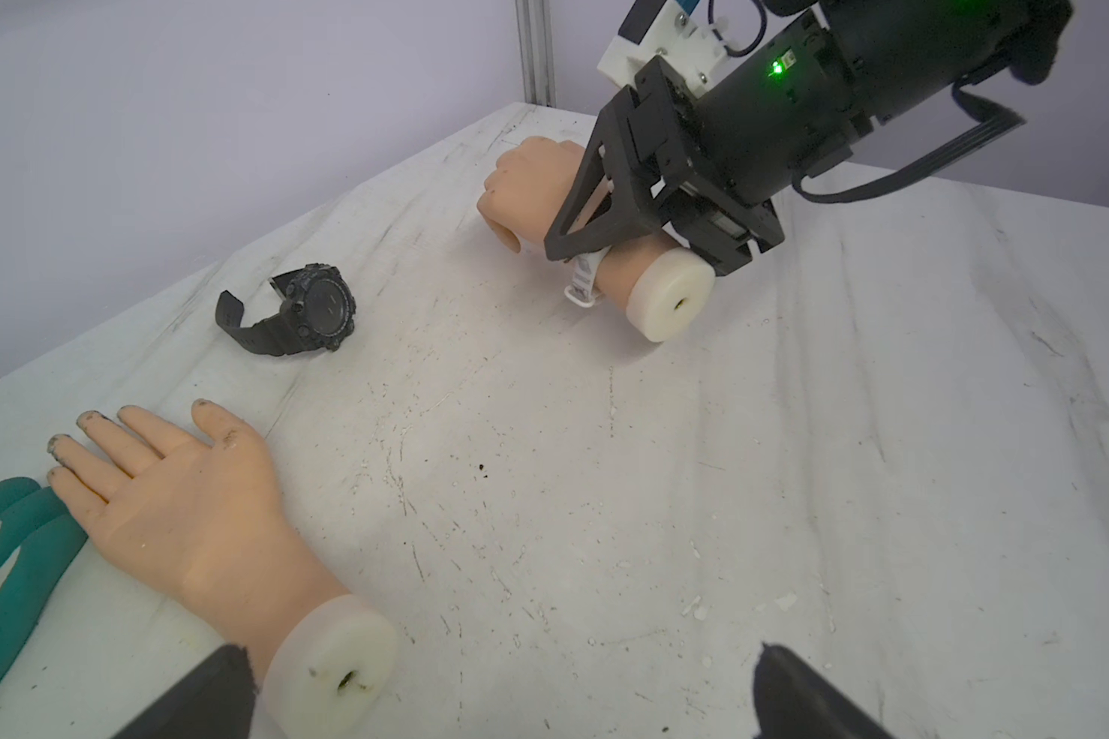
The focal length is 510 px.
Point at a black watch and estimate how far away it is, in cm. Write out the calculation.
Pixel: (311, 324)
Edge pixels: (230, 335), (352, 297)
Size in the image = √((352 − 230)² + (335 − 297)²) = 128 px
Physical size ≈ 9.0 cm
Depth = focal length × physical size ÷ size in the image = 510 × 9.0 ÷ 128 = 35.9 cm
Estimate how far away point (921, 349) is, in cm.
29.8
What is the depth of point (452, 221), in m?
0.48
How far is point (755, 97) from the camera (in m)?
0.22
